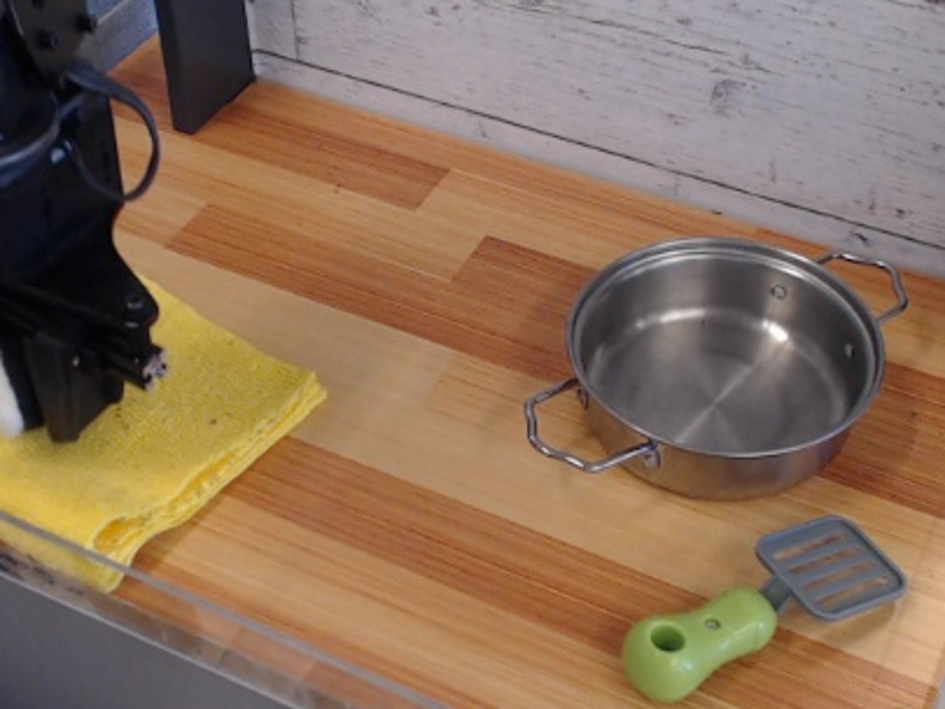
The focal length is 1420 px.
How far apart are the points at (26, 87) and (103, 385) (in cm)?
10.9
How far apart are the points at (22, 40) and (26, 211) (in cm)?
5.6
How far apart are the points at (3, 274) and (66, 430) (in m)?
0.059
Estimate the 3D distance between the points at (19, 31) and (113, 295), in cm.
8.2
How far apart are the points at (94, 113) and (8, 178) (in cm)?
3.4
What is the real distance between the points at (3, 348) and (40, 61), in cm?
13.8
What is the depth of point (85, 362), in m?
0.408
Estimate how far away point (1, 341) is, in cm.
45.6
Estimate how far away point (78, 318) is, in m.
0.403
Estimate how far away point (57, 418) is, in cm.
43.1
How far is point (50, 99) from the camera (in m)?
0.378
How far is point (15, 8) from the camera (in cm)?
33.3
